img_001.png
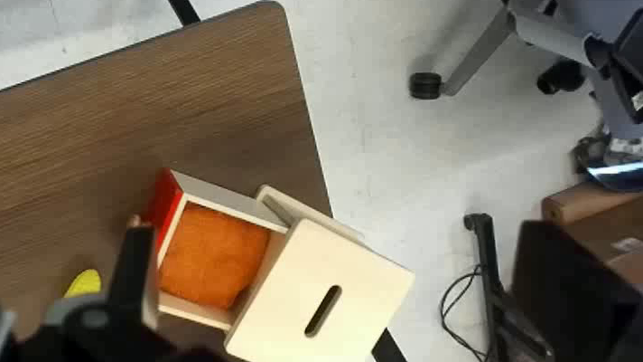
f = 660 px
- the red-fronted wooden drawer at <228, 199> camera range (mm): 644
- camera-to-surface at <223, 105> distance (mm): 661
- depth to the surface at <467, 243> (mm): 1916
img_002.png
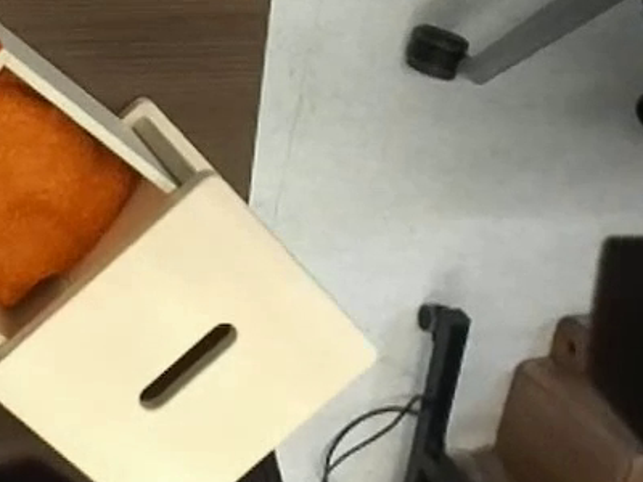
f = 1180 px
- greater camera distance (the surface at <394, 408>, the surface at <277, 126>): surface at <394, 408>
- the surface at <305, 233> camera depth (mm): 1706
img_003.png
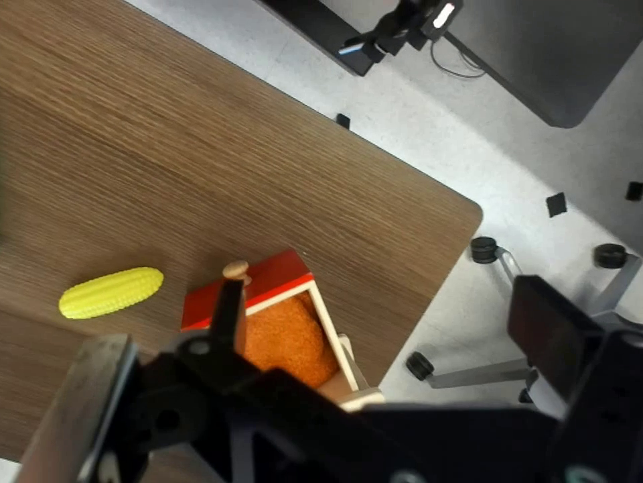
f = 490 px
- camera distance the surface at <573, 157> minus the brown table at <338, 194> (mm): 931
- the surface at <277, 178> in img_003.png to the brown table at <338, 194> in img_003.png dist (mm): 61
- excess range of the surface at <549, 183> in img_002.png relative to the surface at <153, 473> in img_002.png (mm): 1222
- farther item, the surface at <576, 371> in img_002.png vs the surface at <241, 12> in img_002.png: surface at <576, 371> in img_002.png
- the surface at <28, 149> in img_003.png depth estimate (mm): 410
